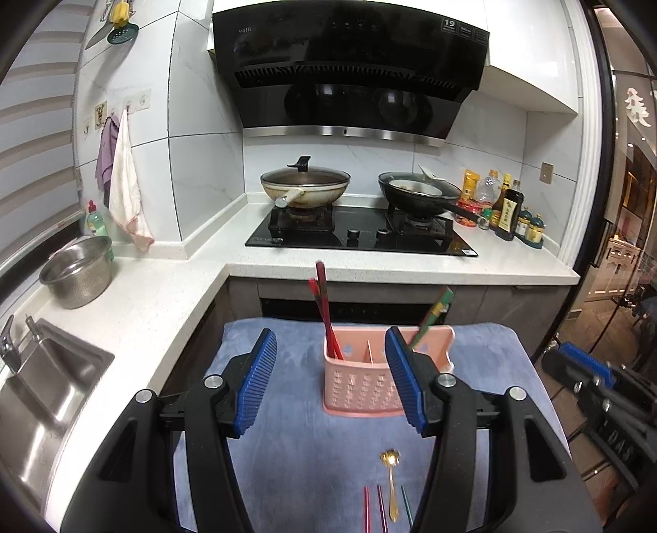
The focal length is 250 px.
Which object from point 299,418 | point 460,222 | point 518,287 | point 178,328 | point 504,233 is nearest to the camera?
point 299,418

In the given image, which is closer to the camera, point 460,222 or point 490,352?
point 490,352

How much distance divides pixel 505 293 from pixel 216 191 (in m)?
1.093

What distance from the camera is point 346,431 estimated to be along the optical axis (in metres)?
0.334

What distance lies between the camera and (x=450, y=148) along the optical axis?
1.014 m

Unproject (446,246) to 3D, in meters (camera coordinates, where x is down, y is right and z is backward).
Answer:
(-0.066, 0.395, -0.790)

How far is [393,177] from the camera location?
0.945 m

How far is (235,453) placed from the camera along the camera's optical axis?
0.285 meters

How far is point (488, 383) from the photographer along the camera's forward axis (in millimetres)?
390

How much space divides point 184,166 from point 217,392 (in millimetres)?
736

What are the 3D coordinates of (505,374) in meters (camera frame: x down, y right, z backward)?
(0.229, 0.373, -0.403)

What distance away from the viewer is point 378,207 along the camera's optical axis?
114.3 cm

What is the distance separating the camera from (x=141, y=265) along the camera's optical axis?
2.050 feet

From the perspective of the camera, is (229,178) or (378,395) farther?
(229,178)

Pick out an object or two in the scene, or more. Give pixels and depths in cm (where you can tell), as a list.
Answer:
- pink slotted utensil holder [361, 385]: 31.3 cm
- gold spoon [391, 479]
- red chopstick [366, 508]

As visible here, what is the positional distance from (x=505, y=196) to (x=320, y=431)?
1096 mm

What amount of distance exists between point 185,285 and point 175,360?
0.218m

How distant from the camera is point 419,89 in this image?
0.733 meters
